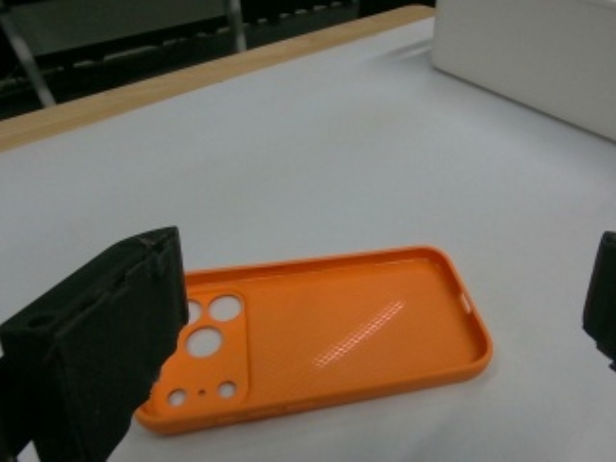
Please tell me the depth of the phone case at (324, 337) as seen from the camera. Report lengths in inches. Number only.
7.7
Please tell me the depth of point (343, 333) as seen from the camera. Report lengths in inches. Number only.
7.8
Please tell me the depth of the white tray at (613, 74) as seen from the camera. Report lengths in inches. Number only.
11.1
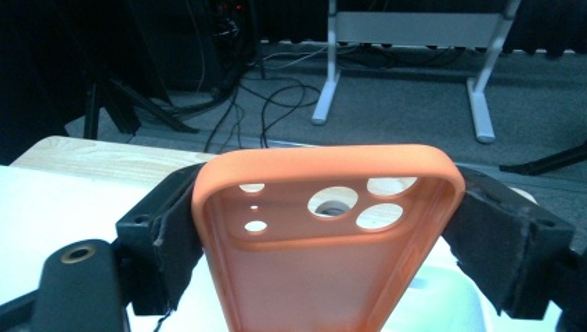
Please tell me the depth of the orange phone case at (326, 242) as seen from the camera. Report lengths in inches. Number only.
3.7
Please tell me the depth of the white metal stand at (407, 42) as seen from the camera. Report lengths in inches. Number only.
57.9
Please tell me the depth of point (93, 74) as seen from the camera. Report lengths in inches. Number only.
51.1
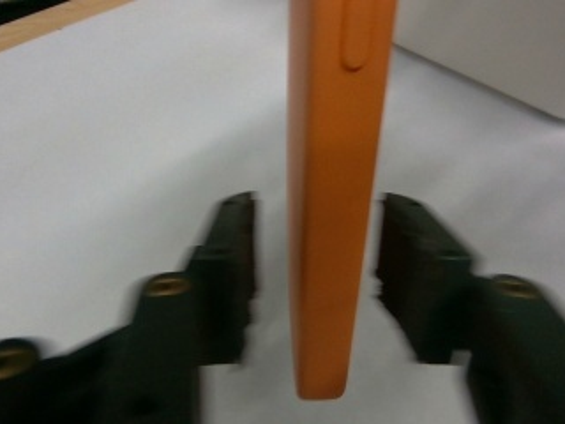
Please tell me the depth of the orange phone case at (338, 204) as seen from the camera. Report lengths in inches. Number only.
2.6
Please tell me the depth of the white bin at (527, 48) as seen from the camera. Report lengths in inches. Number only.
9.0
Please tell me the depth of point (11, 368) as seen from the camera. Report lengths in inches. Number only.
2.2
